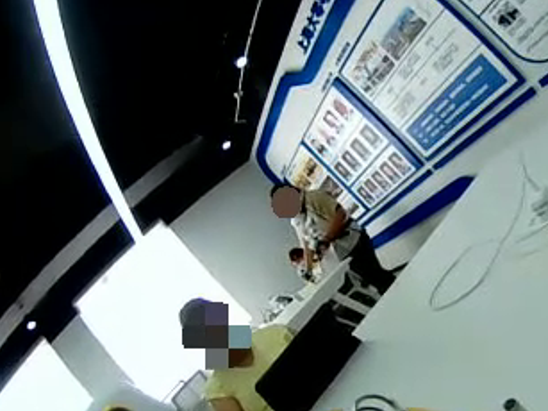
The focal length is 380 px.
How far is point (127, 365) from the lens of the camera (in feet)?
13.496

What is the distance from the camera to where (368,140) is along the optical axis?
3.311 meters

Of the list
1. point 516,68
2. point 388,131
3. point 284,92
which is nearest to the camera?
point 516,68

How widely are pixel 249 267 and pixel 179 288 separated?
95.5 centimetres

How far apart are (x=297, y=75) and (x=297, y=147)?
1.002 m

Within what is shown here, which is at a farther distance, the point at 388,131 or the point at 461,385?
the point at 388,131

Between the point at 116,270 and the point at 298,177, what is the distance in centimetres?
263.9

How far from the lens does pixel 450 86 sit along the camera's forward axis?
2304 millimetres

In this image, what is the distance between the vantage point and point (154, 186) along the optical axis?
173.86 inches

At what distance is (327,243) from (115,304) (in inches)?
123.49

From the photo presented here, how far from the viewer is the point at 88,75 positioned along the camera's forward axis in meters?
2.766

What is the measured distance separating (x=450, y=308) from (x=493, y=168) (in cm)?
69.0

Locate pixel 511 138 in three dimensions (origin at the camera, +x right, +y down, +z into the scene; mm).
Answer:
(1581, -495, 2162)

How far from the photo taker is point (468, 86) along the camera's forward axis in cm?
218.6

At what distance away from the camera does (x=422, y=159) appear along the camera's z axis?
9.715 feet

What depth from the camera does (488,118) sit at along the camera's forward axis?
2.221 metres

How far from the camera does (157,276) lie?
459.3 centimetres

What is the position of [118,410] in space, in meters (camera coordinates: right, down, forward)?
(-0.093, 0.106, 0.173)

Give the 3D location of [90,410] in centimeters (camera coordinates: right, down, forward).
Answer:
(-10.9, 10.4, 16.7)

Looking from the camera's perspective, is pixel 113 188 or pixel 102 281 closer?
pixel 113 188

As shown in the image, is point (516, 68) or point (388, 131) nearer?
point (516, 68)

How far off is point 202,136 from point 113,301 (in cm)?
231.7

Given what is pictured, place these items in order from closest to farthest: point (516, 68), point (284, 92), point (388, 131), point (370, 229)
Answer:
point (516, 68) → point (388, 131) → point (284, 92) → point (370, 229)
